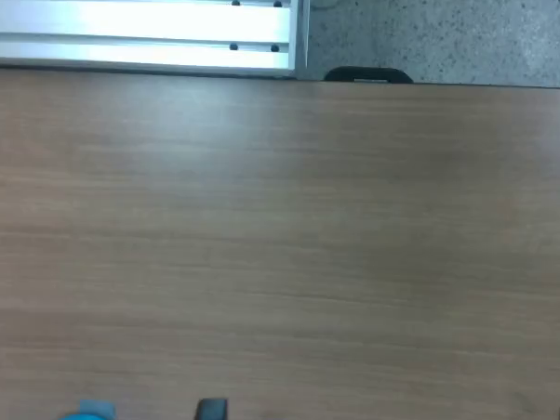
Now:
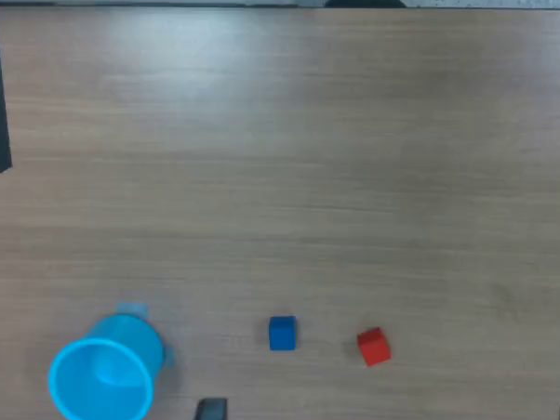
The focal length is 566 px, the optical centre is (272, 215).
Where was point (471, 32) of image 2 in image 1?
[485, 112]
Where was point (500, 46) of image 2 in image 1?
[517, 128]
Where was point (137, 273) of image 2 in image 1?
[105, 367]
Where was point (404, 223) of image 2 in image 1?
[411, 318]
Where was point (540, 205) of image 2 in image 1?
out of view
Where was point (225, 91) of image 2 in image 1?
[214, 166]
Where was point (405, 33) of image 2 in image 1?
[413, 111]
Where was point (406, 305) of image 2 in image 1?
[413, 412]
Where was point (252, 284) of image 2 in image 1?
[237, 383]
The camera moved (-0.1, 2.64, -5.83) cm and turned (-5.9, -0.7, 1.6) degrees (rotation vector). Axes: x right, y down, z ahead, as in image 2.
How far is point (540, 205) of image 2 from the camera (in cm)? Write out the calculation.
Same point in image 1: out of view, so can't triangulate
Depth by eye ≈ 54.1 cm
